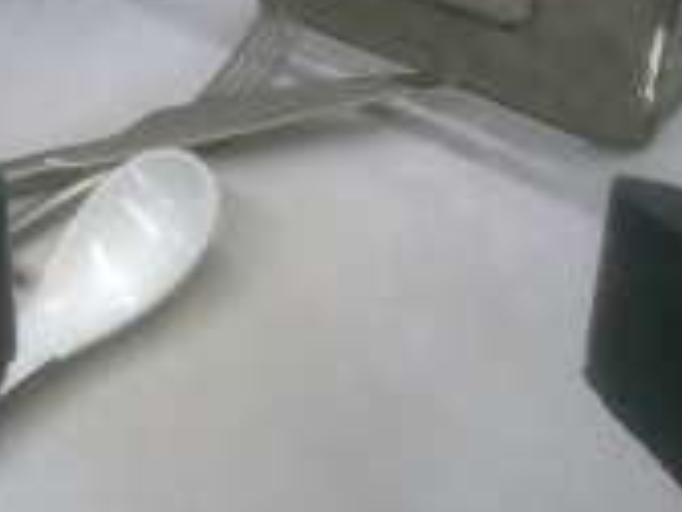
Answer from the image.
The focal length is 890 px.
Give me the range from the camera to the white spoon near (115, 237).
roughly 242 mm

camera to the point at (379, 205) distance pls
roughly 259 mm

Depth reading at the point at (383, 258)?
roughly 245 mm

